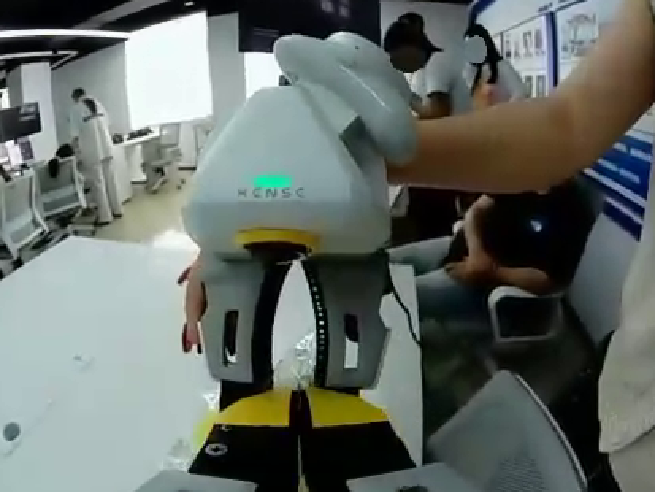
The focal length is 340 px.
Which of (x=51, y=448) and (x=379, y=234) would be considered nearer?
(x=379, y=234)

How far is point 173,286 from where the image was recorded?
73.5cm

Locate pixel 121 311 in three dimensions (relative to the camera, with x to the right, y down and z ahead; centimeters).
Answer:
(-45.0, 15.1, 63.0)

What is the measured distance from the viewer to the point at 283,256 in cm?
11.5

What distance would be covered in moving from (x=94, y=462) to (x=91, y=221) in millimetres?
3656

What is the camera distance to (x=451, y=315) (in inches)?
43.25

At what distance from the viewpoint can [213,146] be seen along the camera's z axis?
0.097m

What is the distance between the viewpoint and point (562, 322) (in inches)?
41.12

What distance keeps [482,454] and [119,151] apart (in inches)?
172.78

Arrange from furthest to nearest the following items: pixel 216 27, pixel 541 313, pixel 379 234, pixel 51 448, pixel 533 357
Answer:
1. pixel 216 27
2. pixel 533 357
3. pixel 541 313
4. pixel 51 448
5. pixel 379 234

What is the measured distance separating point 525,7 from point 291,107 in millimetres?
3098

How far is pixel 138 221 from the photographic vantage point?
3.205 meters

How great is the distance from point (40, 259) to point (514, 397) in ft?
4.218

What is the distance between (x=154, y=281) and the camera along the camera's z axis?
0.750m

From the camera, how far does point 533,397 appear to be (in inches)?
10.79

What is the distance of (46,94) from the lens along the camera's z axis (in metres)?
4.258

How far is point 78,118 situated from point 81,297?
3.133 meters

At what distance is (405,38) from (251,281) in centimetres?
165.8

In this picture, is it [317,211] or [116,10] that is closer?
[317,211]

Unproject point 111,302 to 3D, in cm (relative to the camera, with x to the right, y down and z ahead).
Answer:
(-49.7, 13.7, 65.8)

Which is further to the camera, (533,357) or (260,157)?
(533,357)

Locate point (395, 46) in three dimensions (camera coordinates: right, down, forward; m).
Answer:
(0.350, -0.954, 1.401)

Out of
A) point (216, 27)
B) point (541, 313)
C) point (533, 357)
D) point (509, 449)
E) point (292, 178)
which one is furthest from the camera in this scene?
point (216, 27)
